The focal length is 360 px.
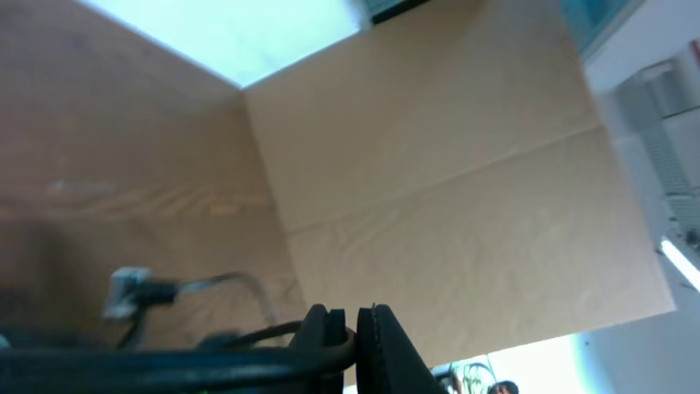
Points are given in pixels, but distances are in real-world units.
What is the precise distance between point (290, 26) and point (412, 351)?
2.756 ft

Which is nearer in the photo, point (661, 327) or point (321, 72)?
point (321, 72)

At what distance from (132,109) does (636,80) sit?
3.327 metres

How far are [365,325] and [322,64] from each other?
0.884 m

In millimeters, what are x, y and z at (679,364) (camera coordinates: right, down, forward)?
(2392, 1225, 2582)

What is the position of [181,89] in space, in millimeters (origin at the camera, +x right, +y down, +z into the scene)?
(-347, -218, 713)

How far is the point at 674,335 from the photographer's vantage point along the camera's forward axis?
8.484ft

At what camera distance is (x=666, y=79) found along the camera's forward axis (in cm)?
250.8

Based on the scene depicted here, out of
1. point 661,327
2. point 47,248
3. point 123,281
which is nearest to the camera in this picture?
point 123,281

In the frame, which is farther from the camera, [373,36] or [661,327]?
[661,327]

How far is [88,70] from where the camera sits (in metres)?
0.515

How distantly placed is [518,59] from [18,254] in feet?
2.883

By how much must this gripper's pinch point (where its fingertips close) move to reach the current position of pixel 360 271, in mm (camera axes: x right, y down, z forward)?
(19, 148, 776)

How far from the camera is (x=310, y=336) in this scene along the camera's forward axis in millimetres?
74

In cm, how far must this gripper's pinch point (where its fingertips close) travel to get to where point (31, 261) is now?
43.3

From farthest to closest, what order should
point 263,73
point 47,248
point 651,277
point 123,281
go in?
1. point 263,73
2. point 651,277
3. point 47,248
4. point 123,281

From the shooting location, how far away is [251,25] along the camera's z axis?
0.743 metres

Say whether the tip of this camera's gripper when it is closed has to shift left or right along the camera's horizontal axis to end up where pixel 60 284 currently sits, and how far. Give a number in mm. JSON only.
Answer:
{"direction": "left", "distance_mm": 320}

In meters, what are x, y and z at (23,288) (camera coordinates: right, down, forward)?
(-0.331, 0.091, 0.353)

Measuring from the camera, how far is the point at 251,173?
864 mm

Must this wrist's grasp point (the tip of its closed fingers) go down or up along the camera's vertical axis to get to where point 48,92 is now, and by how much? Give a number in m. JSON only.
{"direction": "up", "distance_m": 0.167}

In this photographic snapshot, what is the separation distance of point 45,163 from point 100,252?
121 millimetres

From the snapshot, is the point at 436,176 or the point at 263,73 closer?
the point at 436,176

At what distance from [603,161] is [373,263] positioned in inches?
21.18

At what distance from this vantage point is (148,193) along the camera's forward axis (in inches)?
21.42

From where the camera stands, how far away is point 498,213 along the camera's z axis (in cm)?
78.0

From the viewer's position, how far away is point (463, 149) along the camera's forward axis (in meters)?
0.794
